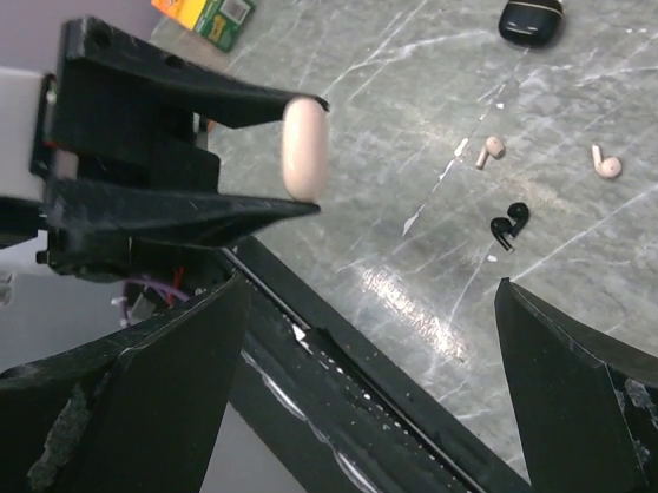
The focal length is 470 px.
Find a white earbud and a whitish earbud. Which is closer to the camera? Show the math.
White earbud: pixel (609, 168), depth ≈ 37.6 cm
Whitish earbud: pixel (493, 148), depth ≈ 42.0 cm
Comparison: 37.6 < 42.0
Closer to the camera: white earbud
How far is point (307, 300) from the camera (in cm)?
49.2
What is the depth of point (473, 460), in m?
0.399
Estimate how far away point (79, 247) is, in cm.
42.9
